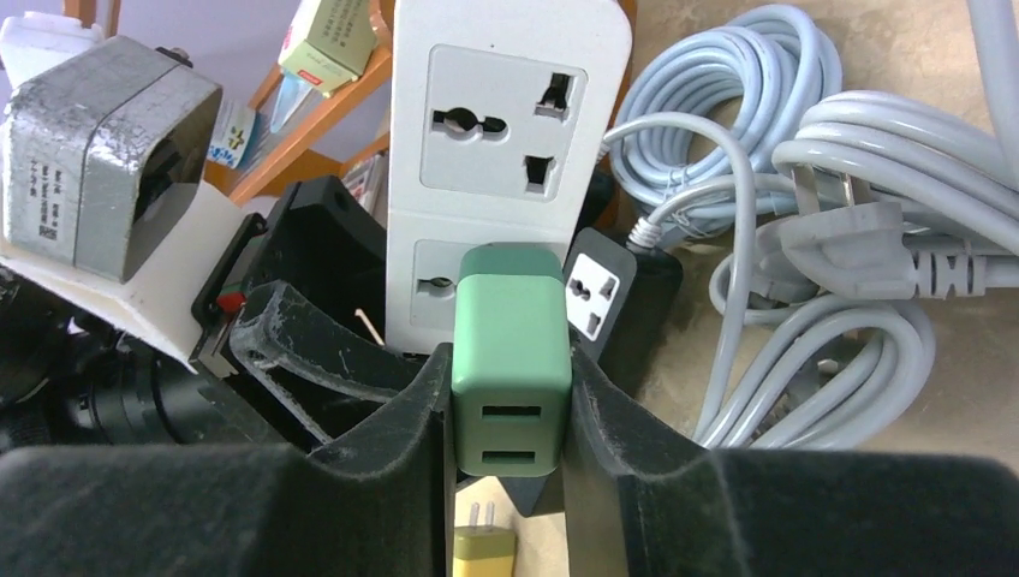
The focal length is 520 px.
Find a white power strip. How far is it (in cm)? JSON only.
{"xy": [507, 66], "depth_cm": 10.8}
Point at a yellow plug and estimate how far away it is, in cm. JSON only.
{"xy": [482, 543], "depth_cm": 30.6}
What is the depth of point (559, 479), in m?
0.277
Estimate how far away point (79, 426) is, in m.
0.171
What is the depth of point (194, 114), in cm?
12.3
